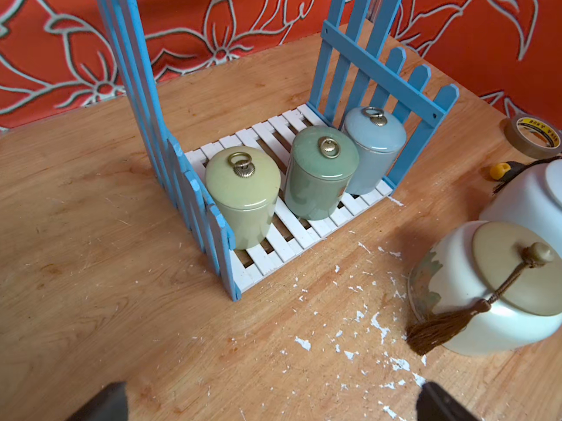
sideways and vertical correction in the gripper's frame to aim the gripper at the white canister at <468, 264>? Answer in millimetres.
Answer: right by 202 / down by 75
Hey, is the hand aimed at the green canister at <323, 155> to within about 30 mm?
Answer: no
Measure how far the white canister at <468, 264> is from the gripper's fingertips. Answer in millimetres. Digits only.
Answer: 285
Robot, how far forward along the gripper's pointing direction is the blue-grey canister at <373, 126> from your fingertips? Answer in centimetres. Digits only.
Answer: 31.3
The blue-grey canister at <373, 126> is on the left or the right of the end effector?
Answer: right
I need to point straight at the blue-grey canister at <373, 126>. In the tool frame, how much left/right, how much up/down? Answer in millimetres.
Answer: right by 128 / up by 31
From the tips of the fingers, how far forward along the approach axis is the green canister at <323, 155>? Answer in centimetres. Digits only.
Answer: 26.5
